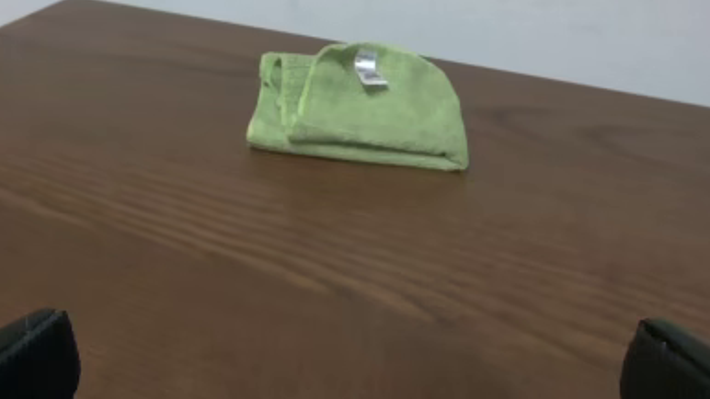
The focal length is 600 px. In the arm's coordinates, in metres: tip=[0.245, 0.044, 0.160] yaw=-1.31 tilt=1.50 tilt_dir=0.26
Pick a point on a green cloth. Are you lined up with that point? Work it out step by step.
Green cloth: at (328, 116)
Where the gripper would land, going straight down: below the image
Gap right in the image: about -0.006 m
Gap up in the image: about 0.326 m
Image right, in the arm's axes = (cos(yaw), sin(yaw)) = (cos(-1.31), sin(-1.31)) = (0.258, -0.966)
Image up, in the arm's axes = (-sin(yaw), cos(yaw)) = (0.966, 0.258)
Move = gap right * image right + gap up * image up = -0.006 * (0.258, -0.966) + 0.326 * (0.966, 0.258) = (0.313, 0.090) m
New position = tip + move = (0.245, 0.044) + (0.313, 0.090) = (0.558, 0.134) m
Distance to move = sqrt(0.313^2 + 0.090^2) = 0.326 m
Lined up (within 0.02 m)? 0.326 >= 0.02, so no
